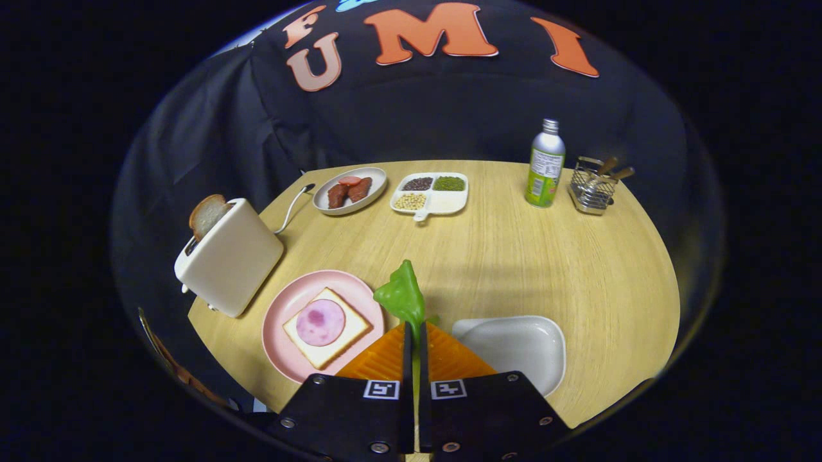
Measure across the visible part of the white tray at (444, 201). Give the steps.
Physical size ≈ 16.1 cm
Edges: (391, 198), (467, 195)
Size in pixels = √((467 − 391)² + (198 − 195)²) = 76 px
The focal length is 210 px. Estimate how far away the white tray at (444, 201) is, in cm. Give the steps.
Depth = focal length × physical size / size in pixels = 210 × 16.1 / 76 = 44.5 cm
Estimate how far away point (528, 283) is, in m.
0.255
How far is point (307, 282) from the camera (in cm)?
29.6
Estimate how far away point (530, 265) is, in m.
0.274
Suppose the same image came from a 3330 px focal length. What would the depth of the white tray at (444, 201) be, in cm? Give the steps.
Depth = focal length × physical size / size in pixels = 3330 × 16.1 / 76 = 705.4 cm
